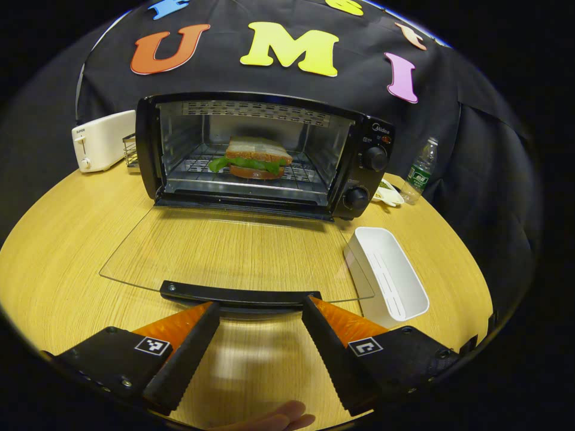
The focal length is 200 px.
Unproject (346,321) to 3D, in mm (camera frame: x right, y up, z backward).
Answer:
(40, -76, -102)

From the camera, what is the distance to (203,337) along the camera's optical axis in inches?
3.56

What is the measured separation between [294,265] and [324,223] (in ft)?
0.363

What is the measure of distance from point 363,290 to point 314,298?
80 mm

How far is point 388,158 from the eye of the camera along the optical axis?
0.753 ft

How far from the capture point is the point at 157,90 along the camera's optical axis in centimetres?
40.5

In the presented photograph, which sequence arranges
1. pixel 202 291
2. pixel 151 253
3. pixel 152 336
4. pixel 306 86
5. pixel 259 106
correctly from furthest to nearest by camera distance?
pixel 306 86 → pixel 259 106 → pixel 151 253 → pixel 202 291 → pixel 152 336

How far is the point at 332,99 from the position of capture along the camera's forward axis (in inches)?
21.20

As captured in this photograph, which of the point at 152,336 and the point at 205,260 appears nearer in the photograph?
the point at 152,336

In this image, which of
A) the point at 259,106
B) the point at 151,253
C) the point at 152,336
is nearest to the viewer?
the point at 152,336

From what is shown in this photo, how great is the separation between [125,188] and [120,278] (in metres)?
0.243

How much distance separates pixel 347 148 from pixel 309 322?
22.3 cm

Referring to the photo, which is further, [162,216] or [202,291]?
[162,216]

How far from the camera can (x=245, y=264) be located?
21.2 cm

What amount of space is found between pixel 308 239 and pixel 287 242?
3.4 centimetres

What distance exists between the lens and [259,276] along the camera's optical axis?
202mm

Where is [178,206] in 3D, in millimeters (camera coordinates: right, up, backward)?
(-173, 17, -269)

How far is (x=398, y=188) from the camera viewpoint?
51.5 cm

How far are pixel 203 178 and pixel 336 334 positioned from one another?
0.277 metres

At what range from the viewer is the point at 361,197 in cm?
25.7

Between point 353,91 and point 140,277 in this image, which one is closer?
point 140,277

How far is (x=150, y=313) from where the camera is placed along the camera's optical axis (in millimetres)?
130

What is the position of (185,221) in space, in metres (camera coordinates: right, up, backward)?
(-0.147, -0.009, -0.248)
